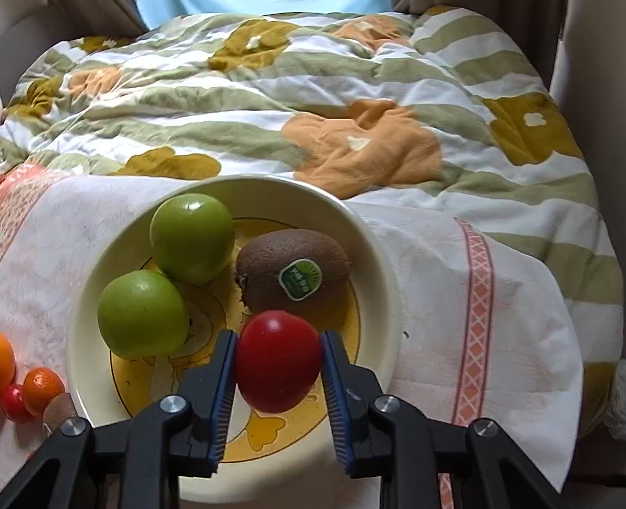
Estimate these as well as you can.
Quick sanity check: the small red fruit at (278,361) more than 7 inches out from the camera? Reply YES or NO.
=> NO
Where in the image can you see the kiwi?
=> (292,268)
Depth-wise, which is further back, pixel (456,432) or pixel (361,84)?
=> pixel (361,84)
